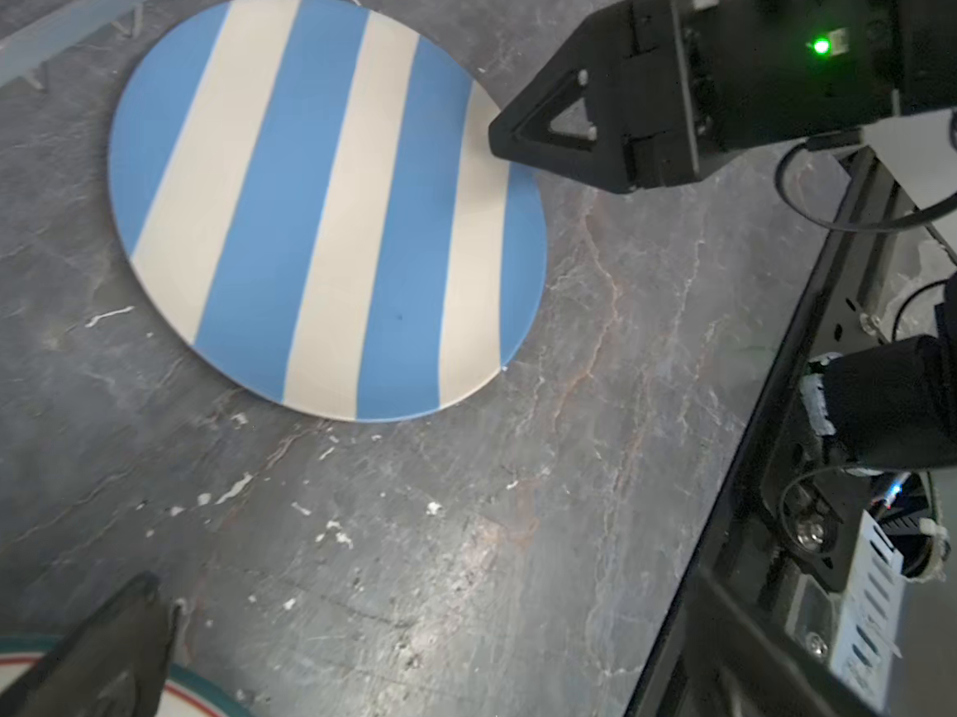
Q1. Give the along-axis distance from the fingertip plane to the blue-cream striped plate at x=332, y=236. (in mm) Don't use digits.
A1. one hundred sixty-seven millimetres

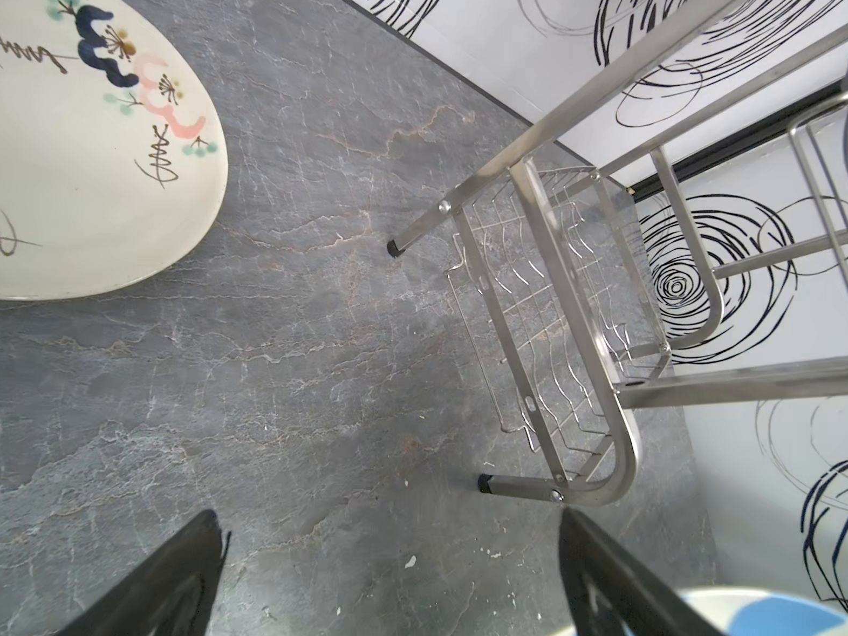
Q2. Give the along-axis distance from the fingertip plane to the plate at x=52, y=150. (in mm) Don't use digits.
A2. one hundred seventy millimetres

